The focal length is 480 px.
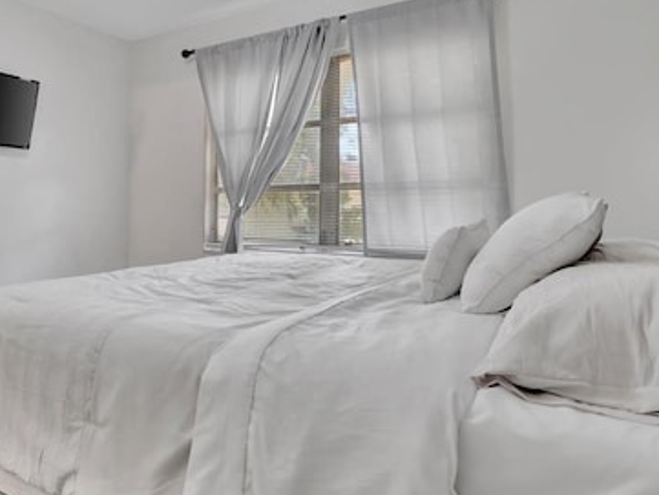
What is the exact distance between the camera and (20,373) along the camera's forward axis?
1128mm

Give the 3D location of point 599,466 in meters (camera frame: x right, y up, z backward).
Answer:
(0.34, -0.28, -0.72)

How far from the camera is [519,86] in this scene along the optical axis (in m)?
2.77

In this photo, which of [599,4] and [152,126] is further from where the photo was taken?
[152,126]

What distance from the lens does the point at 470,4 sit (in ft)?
9.03

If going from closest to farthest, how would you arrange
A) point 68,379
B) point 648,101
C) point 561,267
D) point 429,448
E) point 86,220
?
1. point 429,448
2. point 68,379
3. point 561,267
4. point 648,101
5. point 86,220

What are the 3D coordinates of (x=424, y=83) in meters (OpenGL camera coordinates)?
(0.54, 0.99, -2.89)

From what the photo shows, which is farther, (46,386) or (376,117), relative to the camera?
(376,117)

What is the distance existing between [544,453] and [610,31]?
258 centimetres

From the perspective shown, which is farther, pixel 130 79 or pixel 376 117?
pixel 130 79

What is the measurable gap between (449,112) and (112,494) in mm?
2545

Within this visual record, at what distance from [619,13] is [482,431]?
8.61ft

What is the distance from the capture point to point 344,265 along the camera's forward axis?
2319 mm

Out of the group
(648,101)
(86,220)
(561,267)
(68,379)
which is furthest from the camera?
(86,220)

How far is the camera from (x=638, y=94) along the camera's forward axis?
2580mm

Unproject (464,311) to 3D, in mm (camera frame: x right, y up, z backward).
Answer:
(328, -153, -1301)

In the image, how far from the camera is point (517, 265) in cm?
124

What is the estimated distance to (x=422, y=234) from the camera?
9.65 ft

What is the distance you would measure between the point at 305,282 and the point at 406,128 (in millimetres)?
1479

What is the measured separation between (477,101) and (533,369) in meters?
2.26

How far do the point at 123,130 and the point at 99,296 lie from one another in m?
2.98

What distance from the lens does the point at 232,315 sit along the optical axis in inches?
49.3

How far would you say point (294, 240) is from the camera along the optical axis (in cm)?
345
